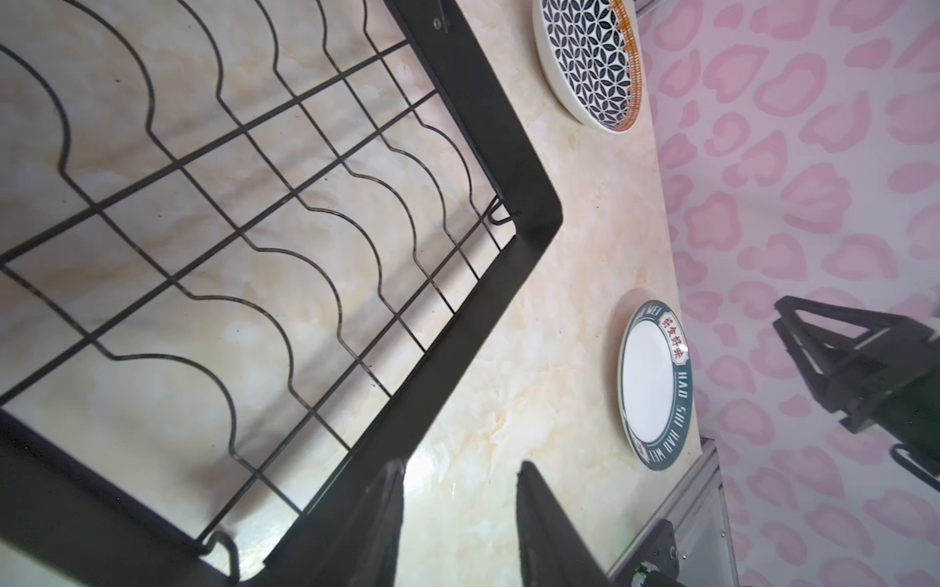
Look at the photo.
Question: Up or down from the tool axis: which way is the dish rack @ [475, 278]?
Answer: Shift down.

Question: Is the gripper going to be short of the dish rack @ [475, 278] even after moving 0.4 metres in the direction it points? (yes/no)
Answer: no

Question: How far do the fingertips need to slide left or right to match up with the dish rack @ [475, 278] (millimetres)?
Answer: About 13 millimetres to the right.

